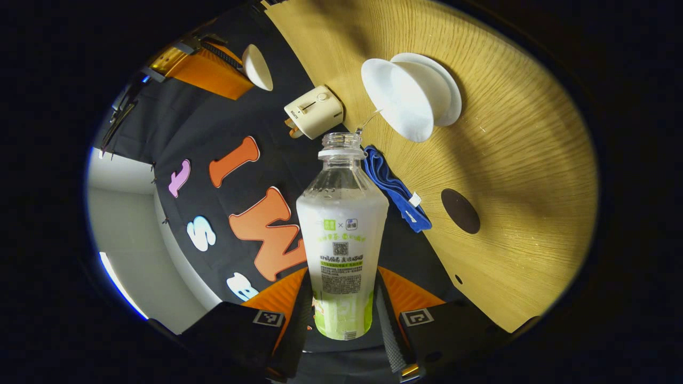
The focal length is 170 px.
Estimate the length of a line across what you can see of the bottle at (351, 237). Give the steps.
Physical span ≈ 4.8 cm
Edge pixels: (301, 230), (380, 241)
Span in pixels = √((380 − 301)² + (241 − 230)²) = 80 px
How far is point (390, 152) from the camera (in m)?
0.360
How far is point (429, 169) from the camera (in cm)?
23.9
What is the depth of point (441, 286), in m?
0.508
